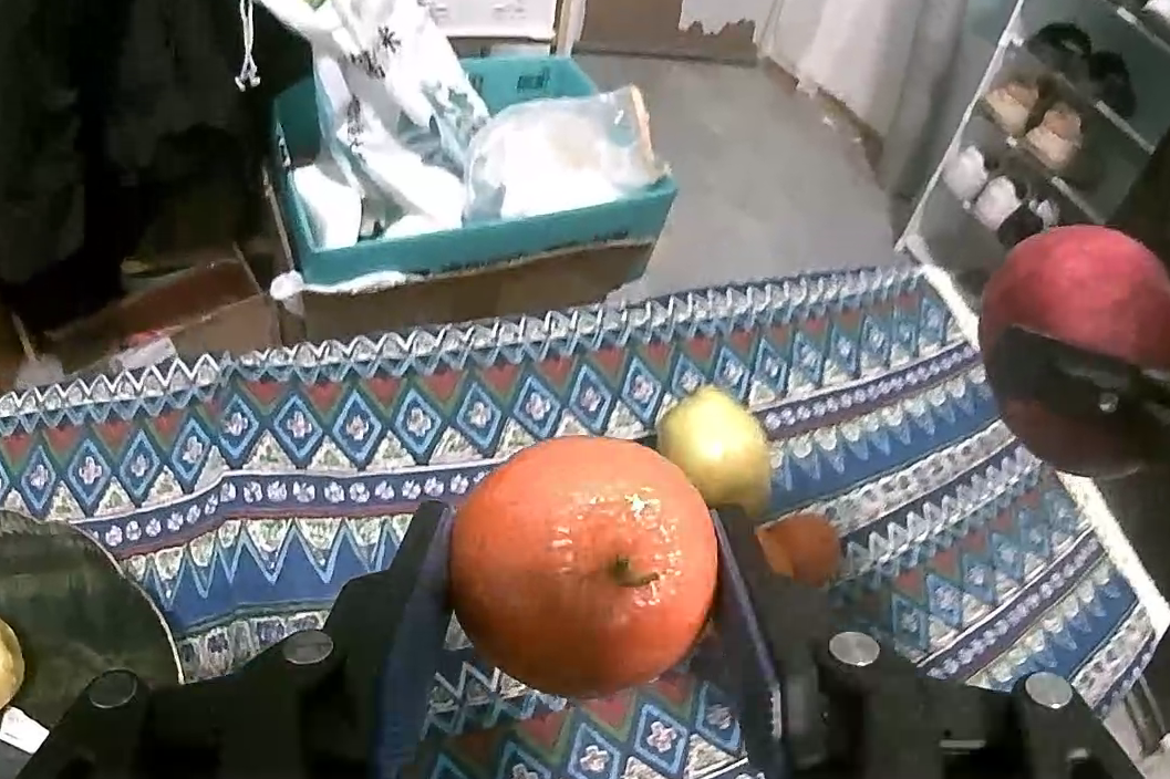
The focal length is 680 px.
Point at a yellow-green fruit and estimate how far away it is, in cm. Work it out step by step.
Location: (712, 437)
Edges: (677, 404), (769, 498)
Size in the image = sqrt((769 - 677)^2 + (498 - 404)^2) = 132 px
True size: about 7.3 cm
Depth = focal length * true size / size in the image = 680 * 7.3 / 132 = 37.6 cm
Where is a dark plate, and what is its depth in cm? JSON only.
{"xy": [79, 622], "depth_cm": 26.1}
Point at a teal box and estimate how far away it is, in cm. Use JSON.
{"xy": [503, 83], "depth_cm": 74.3}
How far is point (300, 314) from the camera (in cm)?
53.2
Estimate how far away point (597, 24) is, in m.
1.651
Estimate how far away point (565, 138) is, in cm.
61.5
